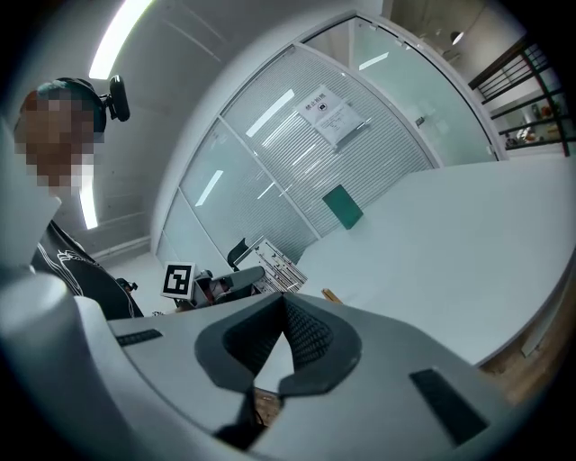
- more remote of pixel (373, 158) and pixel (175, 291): pixel (373, 158)
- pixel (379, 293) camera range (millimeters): 260
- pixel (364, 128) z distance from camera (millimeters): 802
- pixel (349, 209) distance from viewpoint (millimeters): 819
